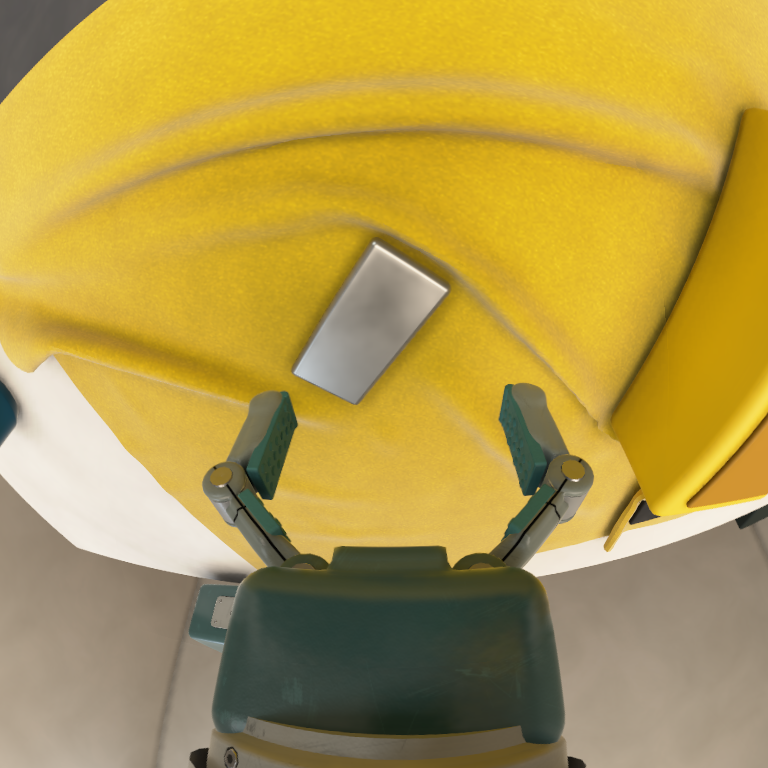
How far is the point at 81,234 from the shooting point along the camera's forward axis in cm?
12.9

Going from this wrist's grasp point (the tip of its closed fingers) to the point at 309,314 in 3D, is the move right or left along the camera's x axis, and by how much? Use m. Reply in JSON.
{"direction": "left", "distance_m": 0.039}

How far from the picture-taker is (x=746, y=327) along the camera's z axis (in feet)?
0.304

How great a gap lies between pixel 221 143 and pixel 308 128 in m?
0.032

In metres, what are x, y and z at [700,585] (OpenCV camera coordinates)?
(1.500, 0.955, 1.052)

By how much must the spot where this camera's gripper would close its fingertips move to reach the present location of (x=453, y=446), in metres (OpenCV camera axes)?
(0.038, 0.031, 0.095)

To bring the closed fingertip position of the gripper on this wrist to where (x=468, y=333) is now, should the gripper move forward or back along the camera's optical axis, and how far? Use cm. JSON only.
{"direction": "forward", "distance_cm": 4.6}

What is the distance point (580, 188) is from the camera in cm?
11.9

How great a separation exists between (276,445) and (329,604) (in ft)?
0.204

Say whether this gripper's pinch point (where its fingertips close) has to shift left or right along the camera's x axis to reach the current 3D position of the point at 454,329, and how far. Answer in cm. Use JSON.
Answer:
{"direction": "right", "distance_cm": 2.9}

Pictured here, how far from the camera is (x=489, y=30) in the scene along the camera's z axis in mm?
78

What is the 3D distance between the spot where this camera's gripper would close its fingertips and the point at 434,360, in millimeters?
61

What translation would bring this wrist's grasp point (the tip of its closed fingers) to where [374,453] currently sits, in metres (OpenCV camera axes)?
(-0.010, 0.036, 0.101)

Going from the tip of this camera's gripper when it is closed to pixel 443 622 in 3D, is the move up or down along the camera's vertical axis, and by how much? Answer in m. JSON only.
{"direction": "down", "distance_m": 0.030}

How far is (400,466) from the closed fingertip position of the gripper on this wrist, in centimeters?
11.8

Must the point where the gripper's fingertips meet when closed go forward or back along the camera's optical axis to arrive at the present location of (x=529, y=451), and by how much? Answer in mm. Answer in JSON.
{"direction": "back", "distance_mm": 30}

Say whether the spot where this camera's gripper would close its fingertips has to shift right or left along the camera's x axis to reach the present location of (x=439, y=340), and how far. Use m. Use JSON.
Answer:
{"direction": "right", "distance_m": 0.022}

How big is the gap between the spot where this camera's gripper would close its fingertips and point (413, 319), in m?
0.049

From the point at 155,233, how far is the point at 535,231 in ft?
0.546

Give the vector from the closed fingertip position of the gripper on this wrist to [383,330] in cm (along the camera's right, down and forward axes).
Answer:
(-0.4, -3.0, 3.7)
